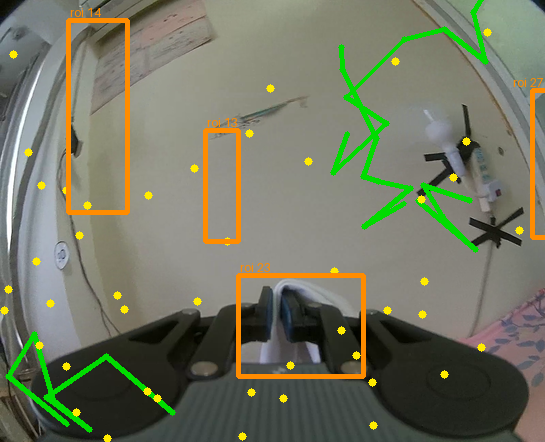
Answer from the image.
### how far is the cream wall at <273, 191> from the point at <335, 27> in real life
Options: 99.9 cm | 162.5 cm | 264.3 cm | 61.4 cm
61.4 cm

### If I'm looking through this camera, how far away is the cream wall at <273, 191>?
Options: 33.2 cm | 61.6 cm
61.6 cm

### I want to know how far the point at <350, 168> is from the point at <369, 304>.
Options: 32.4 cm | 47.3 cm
32.4 cm

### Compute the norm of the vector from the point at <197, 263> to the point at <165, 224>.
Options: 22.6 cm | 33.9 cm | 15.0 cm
15.0 cm

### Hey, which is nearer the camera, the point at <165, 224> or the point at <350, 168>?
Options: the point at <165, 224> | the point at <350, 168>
the point at <350, 168>

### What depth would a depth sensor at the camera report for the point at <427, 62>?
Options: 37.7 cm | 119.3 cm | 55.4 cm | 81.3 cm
55.4 cm

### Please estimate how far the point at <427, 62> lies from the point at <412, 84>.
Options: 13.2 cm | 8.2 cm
13.2 cm

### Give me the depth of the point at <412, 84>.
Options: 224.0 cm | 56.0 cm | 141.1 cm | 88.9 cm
56.0 cm

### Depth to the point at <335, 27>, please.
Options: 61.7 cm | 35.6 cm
61.7 cm

